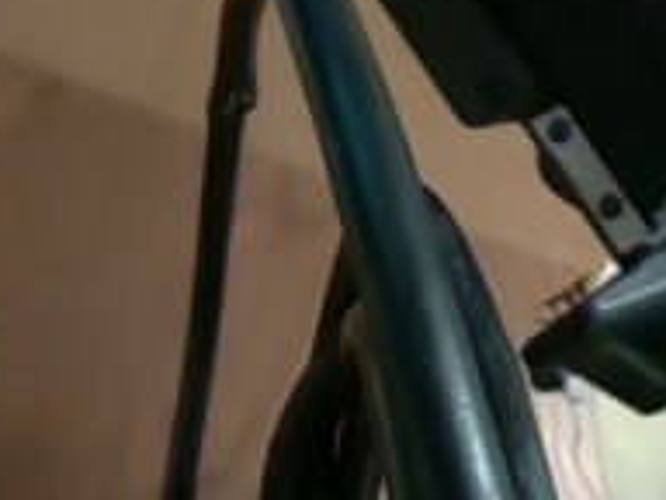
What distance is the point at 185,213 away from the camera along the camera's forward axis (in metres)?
0.848

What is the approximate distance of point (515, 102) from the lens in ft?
0.760

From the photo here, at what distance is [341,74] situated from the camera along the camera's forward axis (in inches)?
3.54

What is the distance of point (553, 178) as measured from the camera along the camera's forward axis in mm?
236

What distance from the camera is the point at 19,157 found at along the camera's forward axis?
32.87 inches

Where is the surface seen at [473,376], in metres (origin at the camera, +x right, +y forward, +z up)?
(0.010, 0.075, -0.008)

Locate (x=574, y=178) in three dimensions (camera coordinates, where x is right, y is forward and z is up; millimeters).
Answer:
(51, 232, 15)

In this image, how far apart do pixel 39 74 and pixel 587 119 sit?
0.785m

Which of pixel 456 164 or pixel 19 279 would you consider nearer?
pixel 19 279

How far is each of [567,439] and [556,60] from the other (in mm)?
584

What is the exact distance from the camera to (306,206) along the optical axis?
920 mm

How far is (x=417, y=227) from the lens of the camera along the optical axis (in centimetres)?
8.0

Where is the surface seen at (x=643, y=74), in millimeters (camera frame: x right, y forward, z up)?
(62, 216, 35)

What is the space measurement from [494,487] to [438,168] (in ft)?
2.948

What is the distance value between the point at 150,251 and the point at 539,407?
289 millimetres

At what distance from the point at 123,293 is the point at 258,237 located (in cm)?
13.8

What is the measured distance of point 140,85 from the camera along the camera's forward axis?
0.957 metres

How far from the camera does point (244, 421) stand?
26.82 inches

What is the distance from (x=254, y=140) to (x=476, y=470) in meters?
0.896
